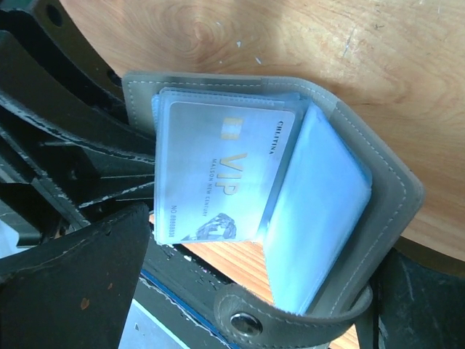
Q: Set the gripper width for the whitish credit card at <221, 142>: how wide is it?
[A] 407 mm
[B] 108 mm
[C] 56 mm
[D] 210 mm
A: [C] 56 mm
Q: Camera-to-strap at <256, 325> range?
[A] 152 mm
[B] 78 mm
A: [B] 78 mm
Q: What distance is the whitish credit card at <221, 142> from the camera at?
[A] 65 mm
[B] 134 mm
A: [B] 134 mm
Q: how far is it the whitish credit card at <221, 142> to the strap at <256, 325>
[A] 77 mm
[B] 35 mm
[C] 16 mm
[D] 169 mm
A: [A] 77 mm
